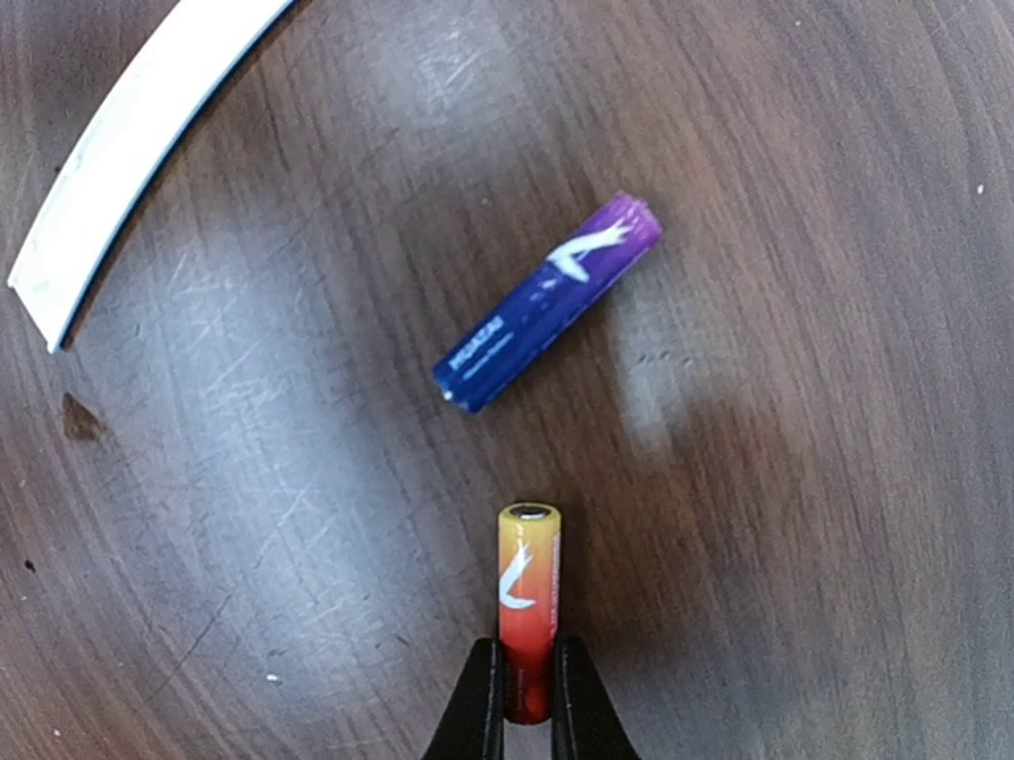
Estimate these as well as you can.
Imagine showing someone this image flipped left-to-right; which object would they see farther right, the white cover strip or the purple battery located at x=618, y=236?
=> The white cover strip
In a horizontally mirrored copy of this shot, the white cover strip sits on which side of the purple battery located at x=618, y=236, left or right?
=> Right
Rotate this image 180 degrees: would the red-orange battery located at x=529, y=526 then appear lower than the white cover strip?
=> No
